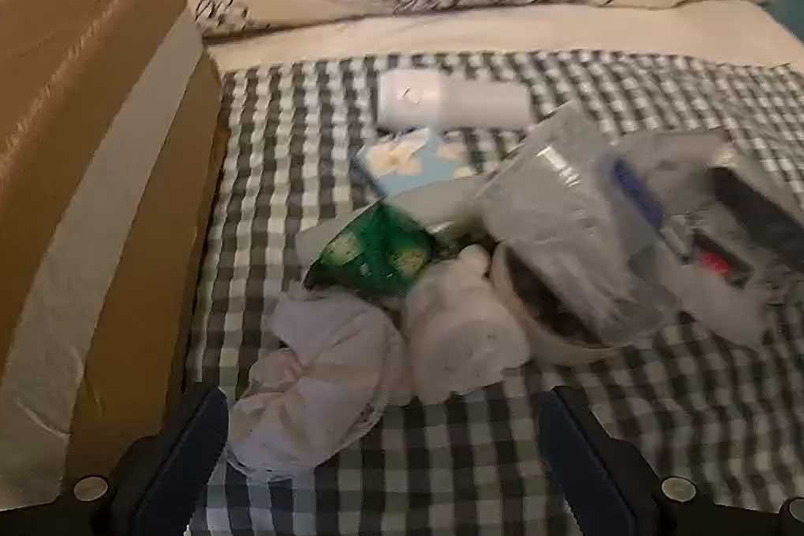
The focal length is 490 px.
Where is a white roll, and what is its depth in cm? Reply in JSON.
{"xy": [462, 338], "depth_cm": 18.7}
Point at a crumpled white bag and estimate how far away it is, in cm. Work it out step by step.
Location: (320, 393)
Endpoints: (287, 478), (362, 299)
Size in pixels = √((362 - 287)² + (478 - 299)²) = 194 px
True size ≈ 7.9 cm
Depth = focal length · true size / size in pixels = 490 · 7.9 / 194 = 20.0 cm
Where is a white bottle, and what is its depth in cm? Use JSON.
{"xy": [455, 100], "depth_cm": 29.0}
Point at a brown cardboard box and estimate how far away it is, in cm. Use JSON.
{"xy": [27, 211], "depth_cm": 10.4}
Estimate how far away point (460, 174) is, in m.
0.266
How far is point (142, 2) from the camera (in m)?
0.169
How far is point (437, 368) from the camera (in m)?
0.191
